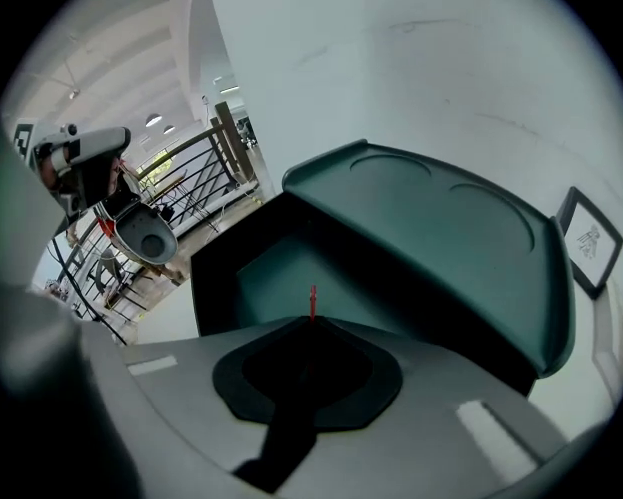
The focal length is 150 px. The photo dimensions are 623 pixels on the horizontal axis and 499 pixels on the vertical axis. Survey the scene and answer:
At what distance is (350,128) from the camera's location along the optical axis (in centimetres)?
32.0

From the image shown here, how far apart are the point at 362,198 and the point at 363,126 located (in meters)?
0.327

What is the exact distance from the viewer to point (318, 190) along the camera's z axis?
0.125m

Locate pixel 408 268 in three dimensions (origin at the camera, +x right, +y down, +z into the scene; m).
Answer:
(0.053, 0.011, 0.073)

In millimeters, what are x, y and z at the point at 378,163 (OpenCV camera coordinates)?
(70, -90, 136)

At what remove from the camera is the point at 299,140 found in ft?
1.675

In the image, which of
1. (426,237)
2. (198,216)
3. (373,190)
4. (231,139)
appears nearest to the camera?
(426,237)

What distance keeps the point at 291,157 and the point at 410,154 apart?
0.628 metres

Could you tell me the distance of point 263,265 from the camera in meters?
0.169

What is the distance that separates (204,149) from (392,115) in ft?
7.590

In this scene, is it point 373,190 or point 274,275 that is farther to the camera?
point 274,275

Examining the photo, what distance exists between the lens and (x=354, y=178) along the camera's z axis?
12.7cm

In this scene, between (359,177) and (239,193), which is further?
(239,193)

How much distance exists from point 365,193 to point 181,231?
2458mm

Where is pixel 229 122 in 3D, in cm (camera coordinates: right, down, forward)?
(-99.9, -152.3, 135.2)

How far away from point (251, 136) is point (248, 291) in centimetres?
554.9

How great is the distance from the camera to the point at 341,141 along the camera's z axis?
371 mm

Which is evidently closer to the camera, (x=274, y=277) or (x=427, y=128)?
(x=274, y=277)

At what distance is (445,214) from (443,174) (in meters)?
0.063

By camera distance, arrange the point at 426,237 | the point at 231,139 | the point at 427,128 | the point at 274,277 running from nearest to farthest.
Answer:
the point at 426,237
the point at 274,277
the point at 427,128
the point at 231,139

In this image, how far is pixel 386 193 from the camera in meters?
0.105

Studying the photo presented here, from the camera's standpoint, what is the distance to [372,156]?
148mm

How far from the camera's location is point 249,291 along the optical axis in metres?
0.155
